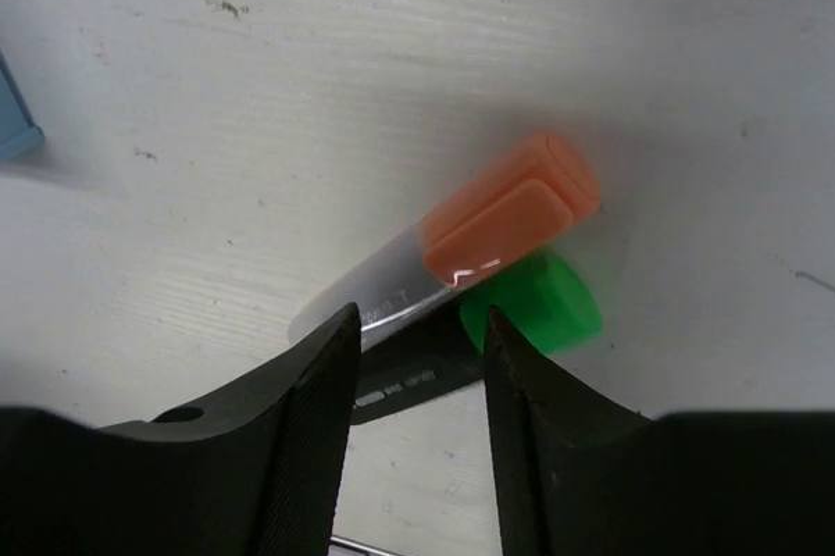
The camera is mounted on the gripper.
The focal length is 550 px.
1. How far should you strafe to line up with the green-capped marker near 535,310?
Right: 3.0cm
